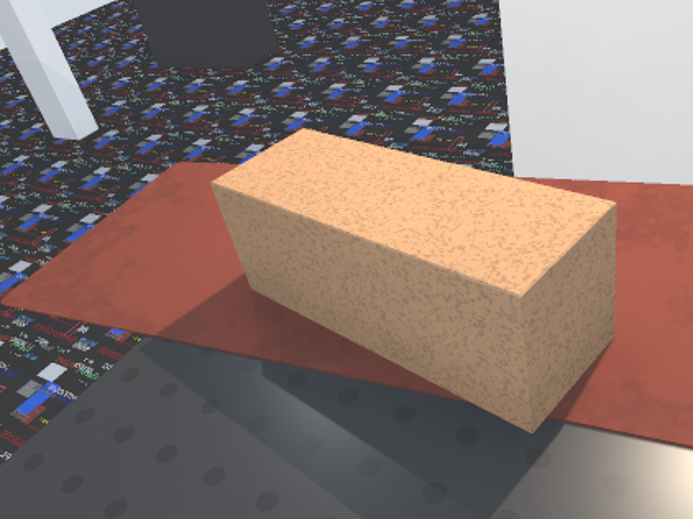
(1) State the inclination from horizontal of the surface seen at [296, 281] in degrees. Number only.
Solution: 90
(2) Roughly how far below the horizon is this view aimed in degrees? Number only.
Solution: 34
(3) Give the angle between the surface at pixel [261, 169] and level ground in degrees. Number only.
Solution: 0
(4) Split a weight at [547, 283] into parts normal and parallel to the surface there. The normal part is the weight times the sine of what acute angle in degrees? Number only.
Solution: 1
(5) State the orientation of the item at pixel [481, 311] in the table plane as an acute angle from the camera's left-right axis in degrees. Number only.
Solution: 46
